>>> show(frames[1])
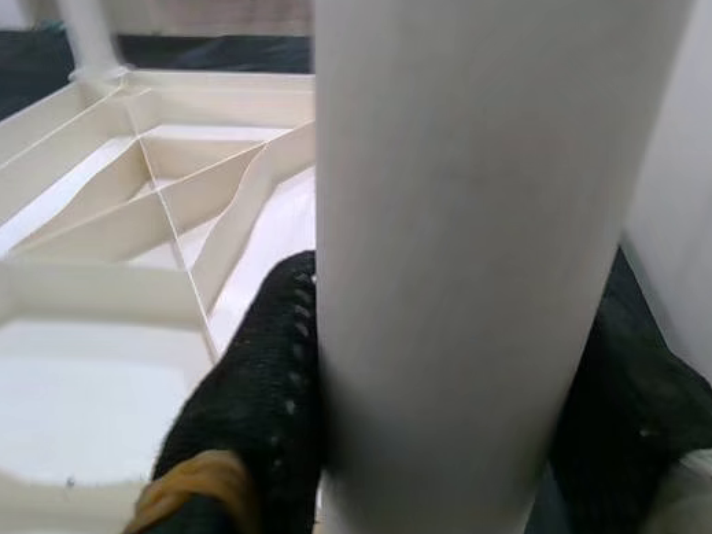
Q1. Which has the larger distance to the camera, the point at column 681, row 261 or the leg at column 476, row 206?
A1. point at column 681, row 261

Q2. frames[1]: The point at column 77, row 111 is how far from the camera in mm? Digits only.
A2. 505

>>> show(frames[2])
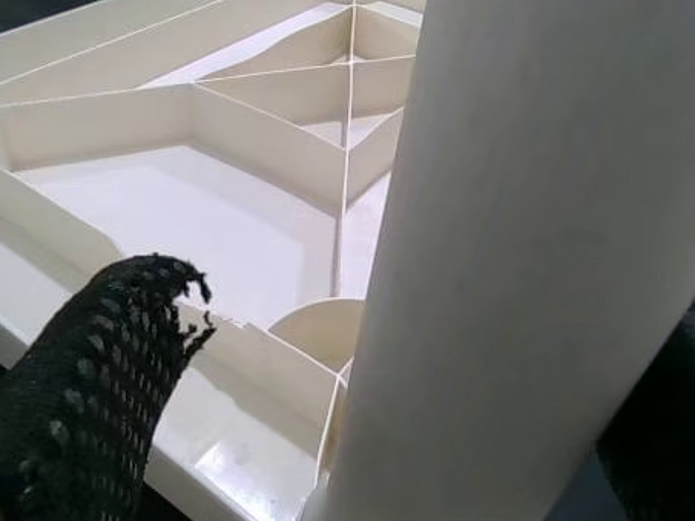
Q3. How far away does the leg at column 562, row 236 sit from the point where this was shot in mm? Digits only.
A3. 58

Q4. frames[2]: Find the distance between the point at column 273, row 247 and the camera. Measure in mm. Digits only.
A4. 248

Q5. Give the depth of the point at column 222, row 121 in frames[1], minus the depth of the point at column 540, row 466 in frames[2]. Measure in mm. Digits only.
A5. 424

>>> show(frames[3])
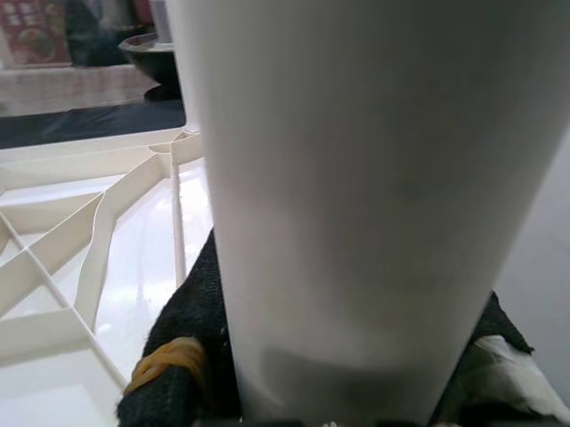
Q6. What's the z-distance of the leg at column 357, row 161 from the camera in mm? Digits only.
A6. 51

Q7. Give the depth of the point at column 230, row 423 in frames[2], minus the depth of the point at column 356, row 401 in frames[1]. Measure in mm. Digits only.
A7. 114

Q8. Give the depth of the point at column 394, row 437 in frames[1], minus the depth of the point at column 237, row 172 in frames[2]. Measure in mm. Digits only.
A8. -219

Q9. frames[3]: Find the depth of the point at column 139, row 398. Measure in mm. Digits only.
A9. 61

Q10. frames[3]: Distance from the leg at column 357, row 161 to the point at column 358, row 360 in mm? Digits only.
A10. 41

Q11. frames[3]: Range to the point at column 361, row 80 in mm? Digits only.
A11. 48

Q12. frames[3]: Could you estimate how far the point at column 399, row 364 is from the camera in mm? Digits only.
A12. 70

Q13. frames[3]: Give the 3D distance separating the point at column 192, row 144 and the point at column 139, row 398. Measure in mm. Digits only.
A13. 374

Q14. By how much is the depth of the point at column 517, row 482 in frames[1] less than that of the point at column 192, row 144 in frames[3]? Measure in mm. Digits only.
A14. 337

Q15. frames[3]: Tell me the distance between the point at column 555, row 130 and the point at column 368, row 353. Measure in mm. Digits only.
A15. 48

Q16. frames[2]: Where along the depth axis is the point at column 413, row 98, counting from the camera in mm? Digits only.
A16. 66

